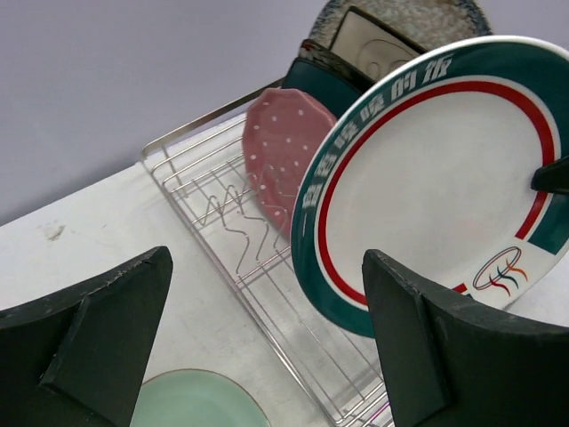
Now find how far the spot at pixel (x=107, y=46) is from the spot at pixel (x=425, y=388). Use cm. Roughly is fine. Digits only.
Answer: 47
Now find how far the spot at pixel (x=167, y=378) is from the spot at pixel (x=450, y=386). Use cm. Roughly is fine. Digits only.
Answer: 38
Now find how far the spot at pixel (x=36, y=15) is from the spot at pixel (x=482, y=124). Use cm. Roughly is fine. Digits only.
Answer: 42
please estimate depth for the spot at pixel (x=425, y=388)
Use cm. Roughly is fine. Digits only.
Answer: 9
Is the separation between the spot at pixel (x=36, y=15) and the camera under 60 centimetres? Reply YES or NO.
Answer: YES
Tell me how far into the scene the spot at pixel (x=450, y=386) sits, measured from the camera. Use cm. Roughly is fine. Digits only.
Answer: 7
